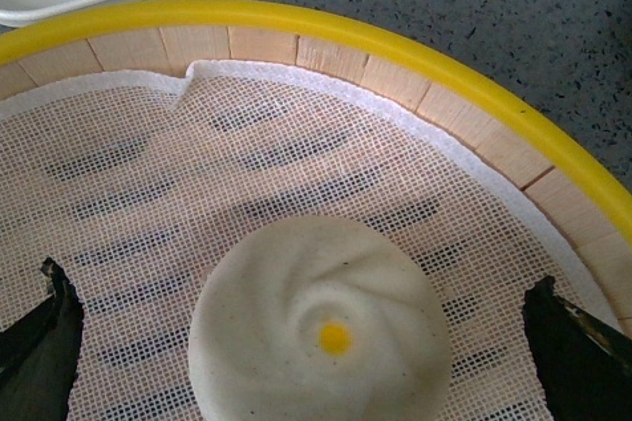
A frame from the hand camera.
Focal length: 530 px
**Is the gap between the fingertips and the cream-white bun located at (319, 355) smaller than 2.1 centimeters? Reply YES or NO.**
YES.

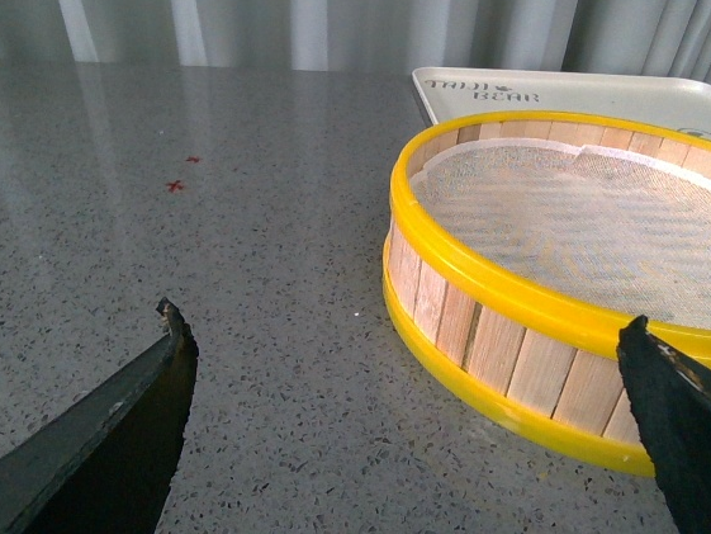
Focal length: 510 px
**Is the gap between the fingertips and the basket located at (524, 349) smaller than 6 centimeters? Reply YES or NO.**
NO.

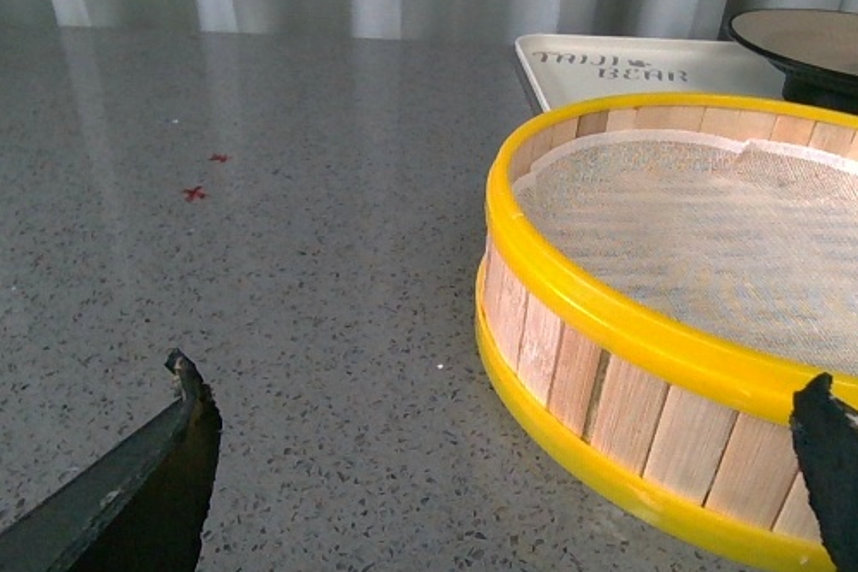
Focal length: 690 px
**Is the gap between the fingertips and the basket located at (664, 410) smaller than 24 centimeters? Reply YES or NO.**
YES.

